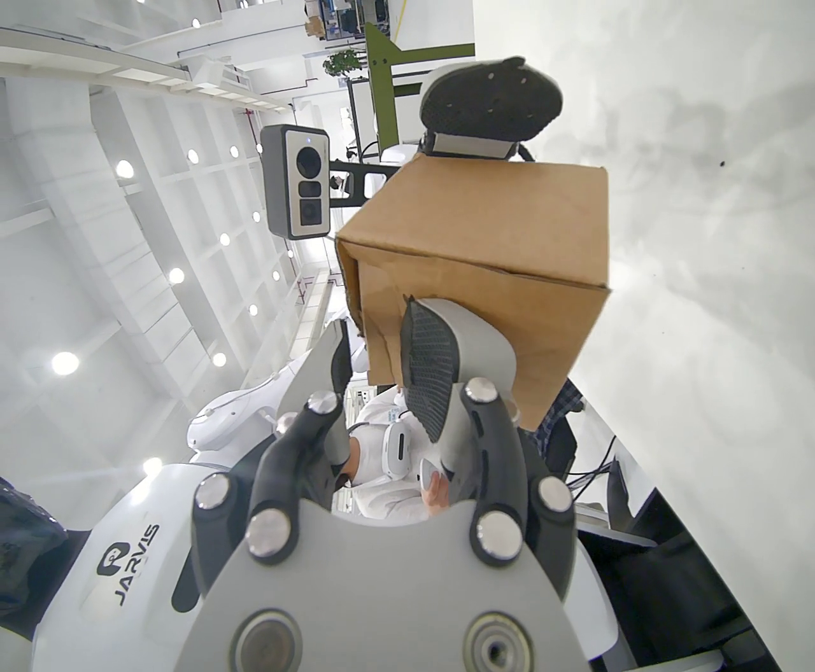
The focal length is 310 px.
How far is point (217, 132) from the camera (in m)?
5.145
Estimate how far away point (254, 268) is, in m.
5.780
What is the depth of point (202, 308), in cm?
449.0
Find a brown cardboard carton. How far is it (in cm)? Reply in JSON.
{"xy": [507, 241], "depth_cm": 10.1}
